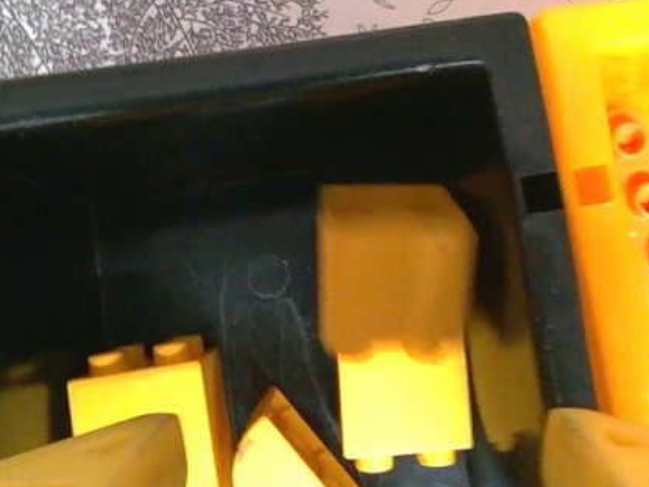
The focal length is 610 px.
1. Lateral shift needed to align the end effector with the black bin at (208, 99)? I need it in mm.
left 28 mm
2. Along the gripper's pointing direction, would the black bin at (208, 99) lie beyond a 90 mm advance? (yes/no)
no
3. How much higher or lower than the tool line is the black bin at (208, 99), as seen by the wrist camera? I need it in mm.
up 43 mm
